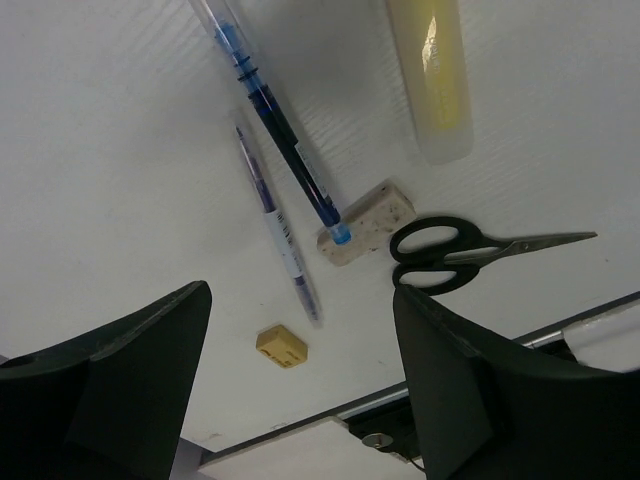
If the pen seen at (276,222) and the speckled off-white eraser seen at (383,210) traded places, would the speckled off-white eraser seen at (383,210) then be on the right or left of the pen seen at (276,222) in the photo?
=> left
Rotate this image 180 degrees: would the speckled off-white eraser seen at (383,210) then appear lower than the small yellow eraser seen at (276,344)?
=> yes
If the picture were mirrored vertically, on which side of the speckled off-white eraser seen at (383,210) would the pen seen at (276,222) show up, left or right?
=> left
